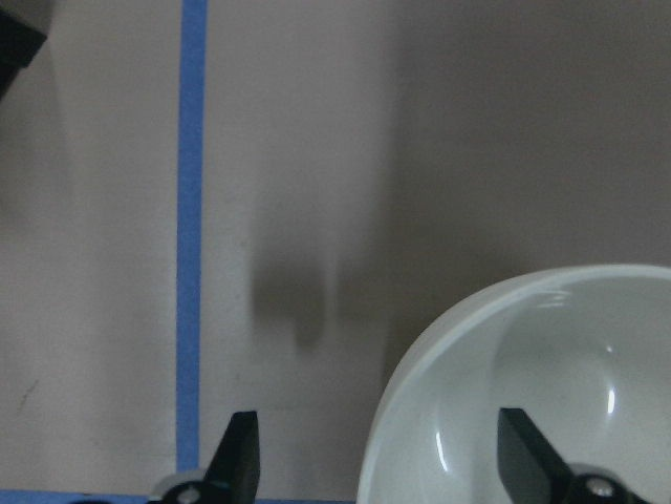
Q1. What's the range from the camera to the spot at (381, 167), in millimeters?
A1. approx. 200 millimeters

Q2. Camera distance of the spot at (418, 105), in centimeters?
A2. approx. 19.8 centimeters

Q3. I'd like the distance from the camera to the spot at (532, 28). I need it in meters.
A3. approx. 0.195 meters

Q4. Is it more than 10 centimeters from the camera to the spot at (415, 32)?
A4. yep

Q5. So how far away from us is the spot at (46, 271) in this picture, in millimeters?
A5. approx. 203 millimeters

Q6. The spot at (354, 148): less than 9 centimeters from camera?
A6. nope

